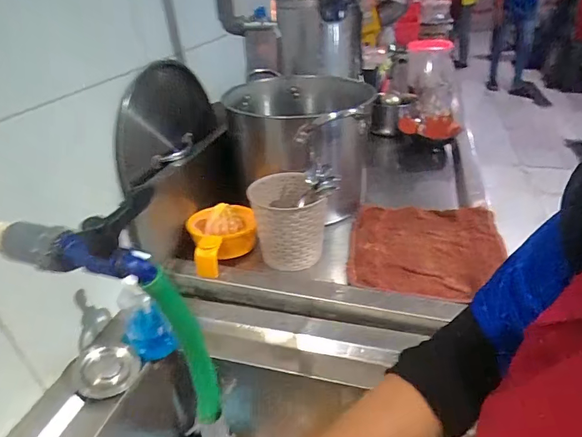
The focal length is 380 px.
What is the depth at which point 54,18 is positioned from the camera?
0.87 meters

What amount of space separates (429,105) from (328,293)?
3.123ft

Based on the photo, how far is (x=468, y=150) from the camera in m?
1.10

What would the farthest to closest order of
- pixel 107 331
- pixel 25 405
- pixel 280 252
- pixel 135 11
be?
pixel 135 11, pixel 280 252, pixel 107 331, pixel 25 405

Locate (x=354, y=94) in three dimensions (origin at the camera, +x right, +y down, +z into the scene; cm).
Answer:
(16.3, -31.5, 98.3)

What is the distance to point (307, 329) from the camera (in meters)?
0.59

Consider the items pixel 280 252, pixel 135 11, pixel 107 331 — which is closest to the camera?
pixel 107 331

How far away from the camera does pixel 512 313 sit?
0.32 meters

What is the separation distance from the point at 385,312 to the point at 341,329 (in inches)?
2.82

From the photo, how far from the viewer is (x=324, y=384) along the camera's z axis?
535 mm

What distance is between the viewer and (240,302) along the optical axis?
0.67 m

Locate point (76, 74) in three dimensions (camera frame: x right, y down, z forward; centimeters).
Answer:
(-55.7, -37.3, 99.6)

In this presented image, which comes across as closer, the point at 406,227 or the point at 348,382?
the point at 348,382

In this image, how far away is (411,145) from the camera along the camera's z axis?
1.19m

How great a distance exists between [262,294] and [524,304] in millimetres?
406

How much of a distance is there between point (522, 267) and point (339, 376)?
30.4cm

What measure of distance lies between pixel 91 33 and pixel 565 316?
3.344 ft

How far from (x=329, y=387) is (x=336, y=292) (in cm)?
14.4

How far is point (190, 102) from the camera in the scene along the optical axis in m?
0.77

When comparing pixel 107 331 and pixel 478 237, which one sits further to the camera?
pixel 478 237

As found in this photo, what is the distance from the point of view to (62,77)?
3.313ft

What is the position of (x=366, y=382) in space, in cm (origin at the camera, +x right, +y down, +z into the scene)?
(10.4, 22.3, 52.5)

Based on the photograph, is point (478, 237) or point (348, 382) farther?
point (478, 237)
